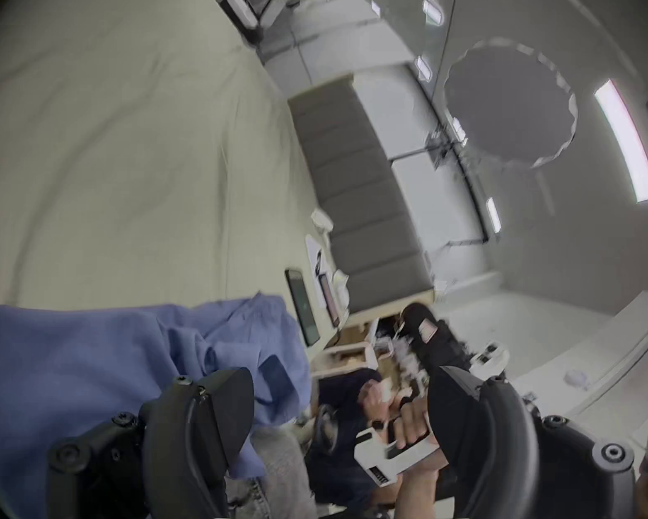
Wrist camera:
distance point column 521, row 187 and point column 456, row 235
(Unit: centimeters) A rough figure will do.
232

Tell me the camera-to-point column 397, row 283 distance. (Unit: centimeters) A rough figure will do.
88

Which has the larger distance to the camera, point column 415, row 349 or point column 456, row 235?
point column 456, row 235

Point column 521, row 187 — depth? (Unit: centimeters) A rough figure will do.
449

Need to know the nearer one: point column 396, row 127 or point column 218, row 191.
point column 218, row 191

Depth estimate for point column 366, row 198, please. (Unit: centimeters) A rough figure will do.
93

